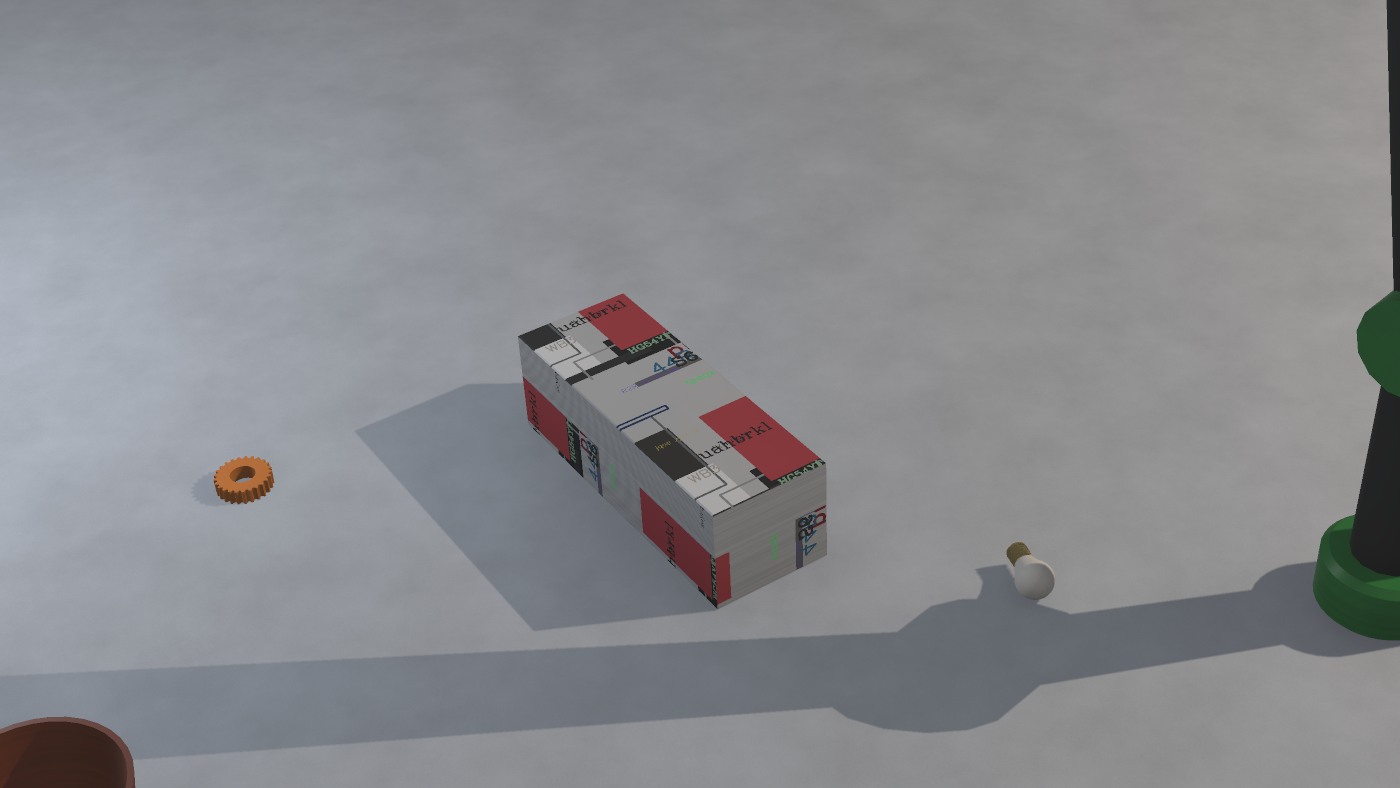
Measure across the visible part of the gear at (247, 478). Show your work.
Actual size ≈ 3.4 cm
Edge pixels: (215, 486), (272, 473)
Size in pixels = sqrt((272 - 215)^2 + (486 - 473)^2) = 58 px
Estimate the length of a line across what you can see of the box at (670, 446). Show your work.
Actual size ≈ 9.7 cm
Edge pixels: (613, 505), (731, 385)
Size in pixels = sqrt((731 - 613)^2 + (505 - 385)^2) = 168 px
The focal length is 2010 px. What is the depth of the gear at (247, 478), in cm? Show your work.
Distance = focal length * actual size / size in pixels = 2010 * 3.4 / 58 = 117.8 cm
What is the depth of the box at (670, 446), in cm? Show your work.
Distance = focal length * actual size / size in pixels = 2010 * 9.7 / 168 = 116.1 cm
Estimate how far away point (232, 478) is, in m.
1.185
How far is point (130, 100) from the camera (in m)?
1.575
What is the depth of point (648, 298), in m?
1.324
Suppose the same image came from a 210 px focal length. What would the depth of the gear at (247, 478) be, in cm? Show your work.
Distance = focal length * actual size / size in pixels = 210 * 3.4 / 58 = 12.3 cm
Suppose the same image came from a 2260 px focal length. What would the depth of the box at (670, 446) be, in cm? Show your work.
Distance = focal length * actual size / size in pixels = 2260 * 9.7 / 168 = 130.5 cm
